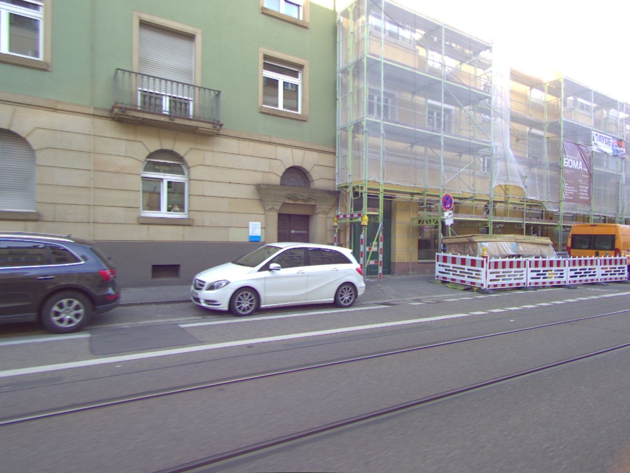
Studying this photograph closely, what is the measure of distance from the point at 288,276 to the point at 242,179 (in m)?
4.84

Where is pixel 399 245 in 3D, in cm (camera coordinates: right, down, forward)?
(356, 38, 1643)

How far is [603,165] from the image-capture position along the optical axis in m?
22.6

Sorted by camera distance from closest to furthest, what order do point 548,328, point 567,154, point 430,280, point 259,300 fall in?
point 548,328
point 259,300
point 430,280
point 567,154

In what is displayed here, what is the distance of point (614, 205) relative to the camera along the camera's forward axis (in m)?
23.0

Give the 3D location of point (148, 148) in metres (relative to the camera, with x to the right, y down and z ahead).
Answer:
(-4.90, -2.47, 11.22)

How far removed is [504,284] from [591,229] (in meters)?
6.94

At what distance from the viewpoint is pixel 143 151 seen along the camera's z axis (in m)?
10.9

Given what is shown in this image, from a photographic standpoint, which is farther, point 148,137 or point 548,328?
point 148,137

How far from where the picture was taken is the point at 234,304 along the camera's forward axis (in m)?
8.33

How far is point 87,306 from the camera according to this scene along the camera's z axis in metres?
6.77

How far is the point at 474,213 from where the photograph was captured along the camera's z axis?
16377 millimetres

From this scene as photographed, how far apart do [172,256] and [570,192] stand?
19.9 meters

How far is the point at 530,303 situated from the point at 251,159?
894cm

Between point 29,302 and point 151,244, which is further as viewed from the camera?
point 151,244

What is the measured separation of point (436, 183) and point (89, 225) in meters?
13.8

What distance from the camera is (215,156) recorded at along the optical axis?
12010 mm

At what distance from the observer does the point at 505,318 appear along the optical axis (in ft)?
25.8

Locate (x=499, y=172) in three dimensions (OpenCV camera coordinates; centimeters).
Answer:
(803, -266, 1721)

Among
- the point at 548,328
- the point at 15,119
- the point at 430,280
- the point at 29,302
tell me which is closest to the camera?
the point at 29,302

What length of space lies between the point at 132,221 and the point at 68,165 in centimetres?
205

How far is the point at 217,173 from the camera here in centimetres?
1205
